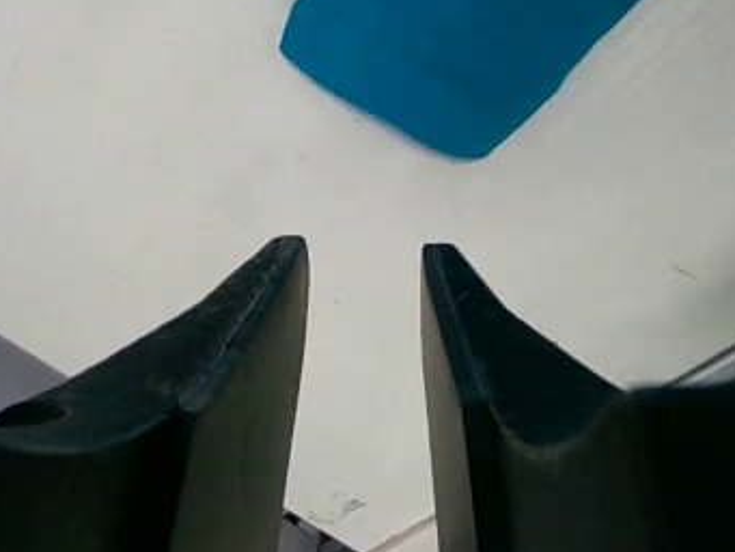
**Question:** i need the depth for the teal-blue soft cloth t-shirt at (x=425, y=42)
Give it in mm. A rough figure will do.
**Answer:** 224 mm

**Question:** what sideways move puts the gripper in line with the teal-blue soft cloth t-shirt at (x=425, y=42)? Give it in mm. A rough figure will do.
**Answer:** 13 mm to the right

